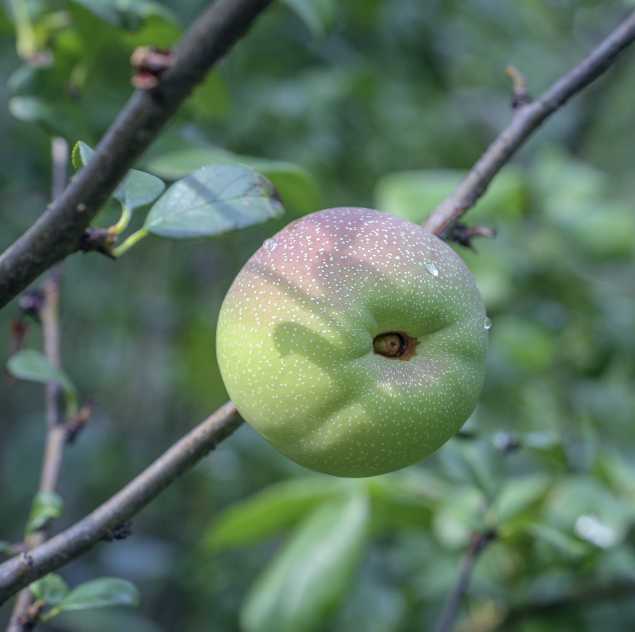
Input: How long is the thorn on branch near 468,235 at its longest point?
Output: 1.1 cm.
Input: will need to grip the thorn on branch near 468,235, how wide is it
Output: 0.5 cm.
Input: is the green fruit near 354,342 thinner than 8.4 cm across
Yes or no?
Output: Yes.
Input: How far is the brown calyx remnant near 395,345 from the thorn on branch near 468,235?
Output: 3.6 cm.
